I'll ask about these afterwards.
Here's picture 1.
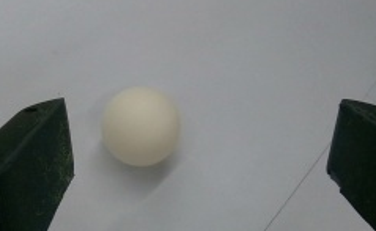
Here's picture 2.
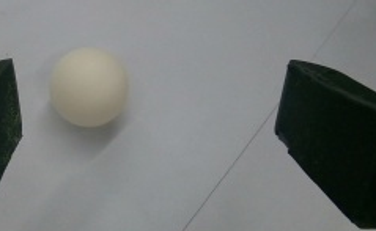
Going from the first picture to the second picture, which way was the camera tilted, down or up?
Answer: Down.
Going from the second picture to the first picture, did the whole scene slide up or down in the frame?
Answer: Down.
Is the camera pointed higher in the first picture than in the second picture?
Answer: Yes.
